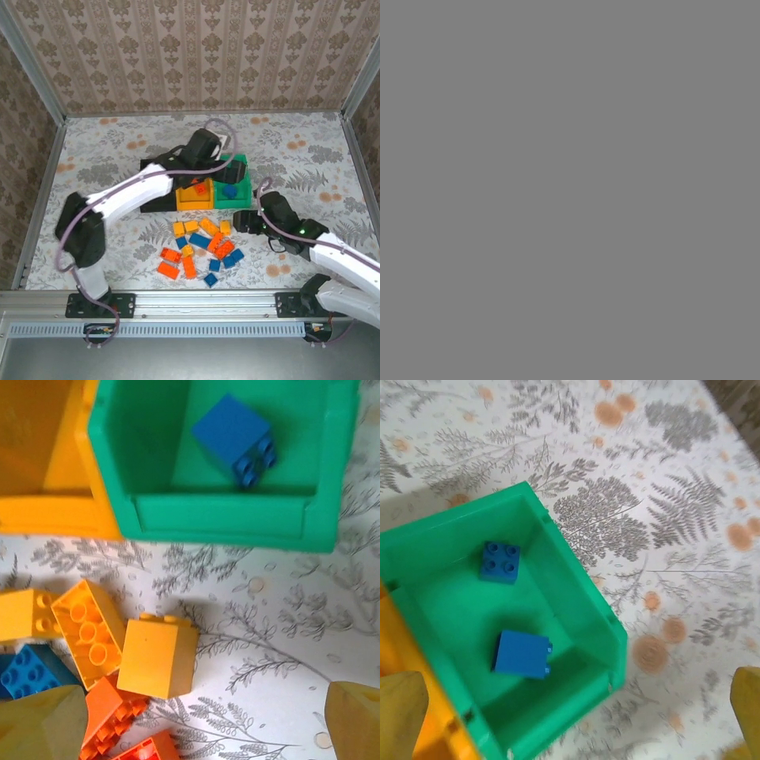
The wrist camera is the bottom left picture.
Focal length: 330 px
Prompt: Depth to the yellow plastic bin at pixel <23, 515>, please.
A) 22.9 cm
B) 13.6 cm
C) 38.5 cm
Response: A

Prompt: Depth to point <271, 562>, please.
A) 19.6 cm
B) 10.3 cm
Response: A

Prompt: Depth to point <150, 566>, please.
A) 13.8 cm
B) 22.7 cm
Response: B

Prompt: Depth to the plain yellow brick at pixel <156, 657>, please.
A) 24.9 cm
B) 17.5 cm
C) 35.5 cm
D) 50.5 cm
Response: B

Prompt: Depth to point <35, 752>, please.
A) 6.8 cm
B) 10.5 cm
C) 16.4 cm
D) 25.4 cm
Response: A

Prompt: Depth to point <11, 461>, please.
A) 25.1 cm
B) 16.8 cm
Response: A

